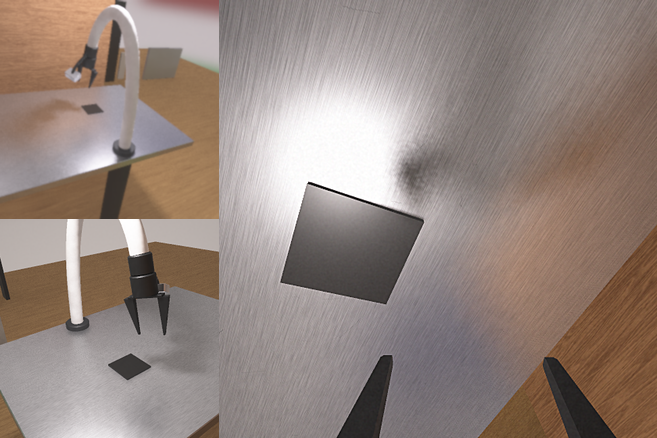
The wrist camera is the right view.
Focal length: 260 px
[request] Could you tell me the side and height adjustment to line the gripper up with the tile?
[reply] 86mm to the left / 4mm up.
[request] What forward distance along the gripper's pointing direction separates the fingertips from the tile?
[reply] 97mm.
